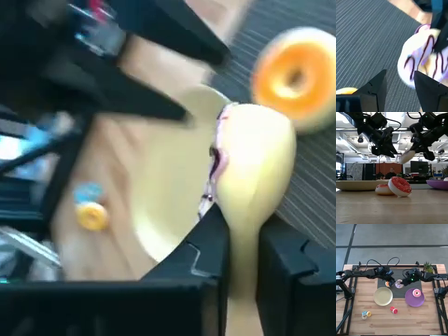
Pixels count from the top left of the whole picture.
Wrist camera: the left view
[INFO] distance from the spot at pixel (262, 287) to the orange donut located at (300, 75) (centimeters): 21
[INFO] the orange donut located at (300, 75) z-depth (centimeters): 23
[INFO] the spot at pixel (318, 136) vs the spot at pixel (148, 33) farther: spot at pixel (318, 136)
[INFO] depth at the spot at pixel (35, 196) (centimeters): 73
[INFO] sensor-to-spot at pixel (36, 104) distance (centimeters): 15
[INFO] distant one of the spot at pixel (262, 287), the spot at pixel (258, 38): spot at pixel (258, 38)
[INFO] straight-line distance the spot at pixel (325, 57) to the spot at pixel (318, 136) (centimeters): 6
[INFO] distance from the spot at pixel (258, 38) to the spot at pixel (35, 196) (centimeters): 61
